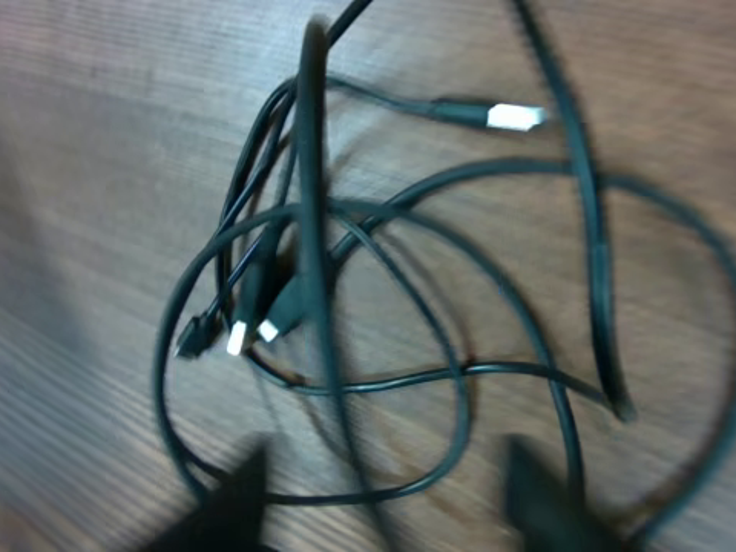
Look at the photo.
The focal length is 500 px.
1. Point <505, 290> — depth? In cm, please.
14.9 cm.
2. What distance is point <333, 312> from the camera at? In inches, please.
7.0 in.
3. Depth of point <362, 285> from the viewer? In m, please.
0.171 m.
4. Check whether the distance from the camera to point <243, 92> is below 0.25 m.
Yes.
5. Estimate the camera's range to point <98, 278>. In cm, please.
23.0 cm.
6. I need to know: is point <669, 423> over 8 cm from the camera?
Yes.
